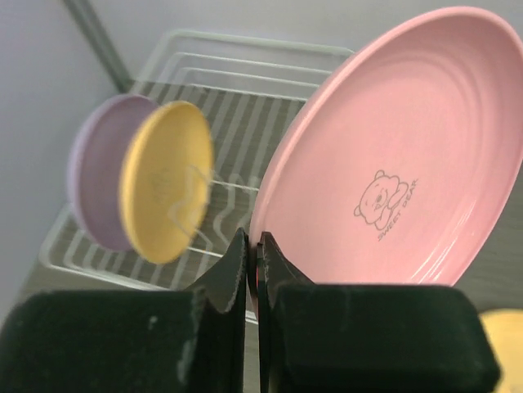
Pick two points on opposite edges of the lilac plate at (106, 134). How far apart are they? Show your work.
True size ≈ 16.5 cm
Edge pixels: (93, 240), (120, 95)
Size in the image = sqrt((120 - 93)^2 + (240 - 95)^2) = 147 px
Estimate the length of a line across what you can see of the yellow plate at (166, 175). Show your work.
True size ≈ 18.5 cm
Edge pixels: (150, 261), (180, 102)
Size in the image = sqrt((180 - 150)^2 + (261 - 102)^2) = 162 px
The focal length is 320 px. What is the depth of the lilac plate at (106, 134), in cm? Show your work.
Distance from the camera = focal length * true size / size in the image = 320 * 16.5 / 147 = 35.9 cm
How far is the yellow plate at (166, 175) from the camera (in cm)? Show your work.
Distance from the camera = focal length * true size / size in the image = 320 * 18.5 / 162 = 36.5 cm
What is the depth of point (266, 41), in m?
0.487
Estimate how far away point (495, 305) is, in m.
0.403
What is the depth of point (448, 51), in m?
0.148
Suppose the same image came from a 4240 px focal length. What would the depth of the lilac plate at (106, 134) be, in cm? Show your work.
Distance from the camera = focal length * true size / size in the image = 4240 * 16.5 / 147 = 475.9 cm
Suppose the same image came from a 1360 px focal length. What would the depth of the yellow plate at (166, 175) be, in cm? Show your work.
Distance from the camera = focal length * true size / size in the image = 1360 * 18.5 / 162 = 155.3 cm
